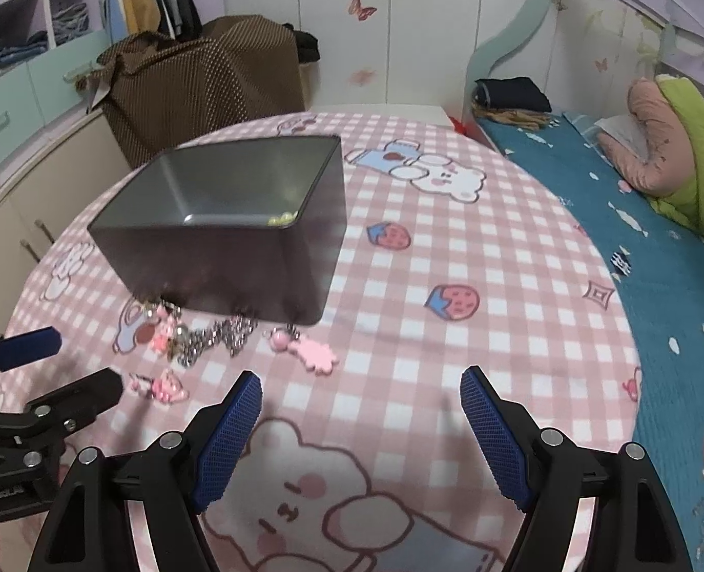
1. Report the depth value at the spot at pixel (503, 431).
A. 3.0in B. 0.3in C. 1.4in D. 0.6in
A.
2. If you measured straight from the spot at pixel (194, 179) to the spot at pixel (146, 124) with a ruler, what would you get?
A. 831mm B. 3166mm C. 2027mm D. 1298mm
A.
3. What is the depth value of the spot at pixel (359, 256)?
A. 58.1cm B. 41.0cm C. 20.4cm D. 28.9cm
C.
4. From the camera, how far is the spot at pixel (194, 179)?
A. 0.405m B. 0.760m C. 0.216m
C.
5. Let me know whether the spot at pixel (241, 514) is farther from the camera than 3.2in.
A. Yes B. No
A.
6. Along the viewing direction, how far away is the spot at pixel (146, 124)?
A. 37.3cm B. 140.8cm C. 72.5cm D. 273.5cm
C.
